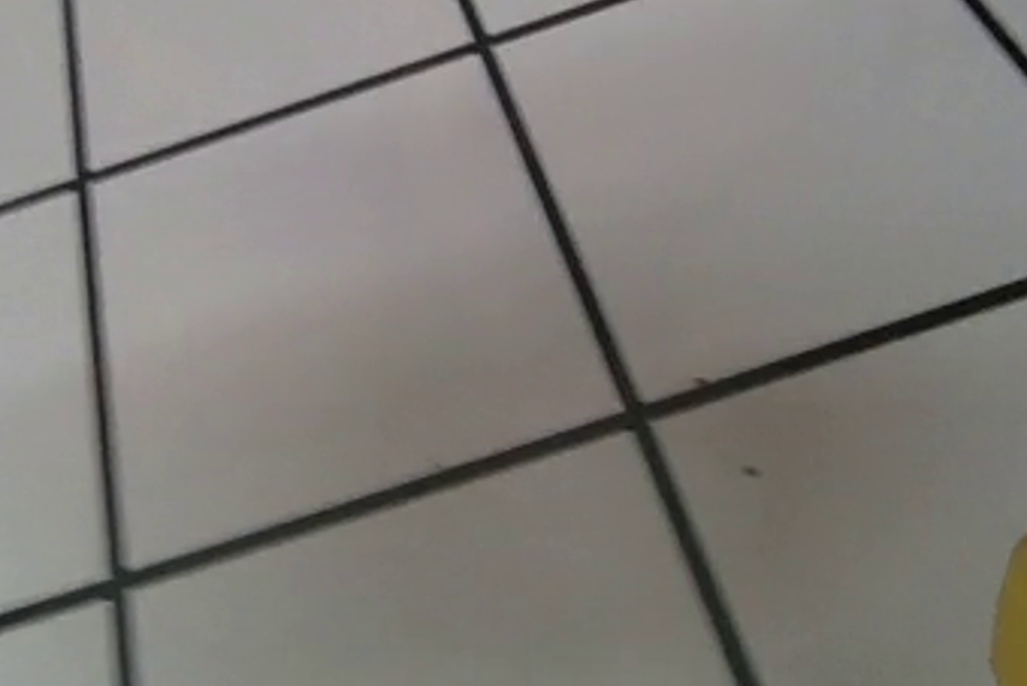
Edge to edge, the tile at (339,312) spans 4 in.
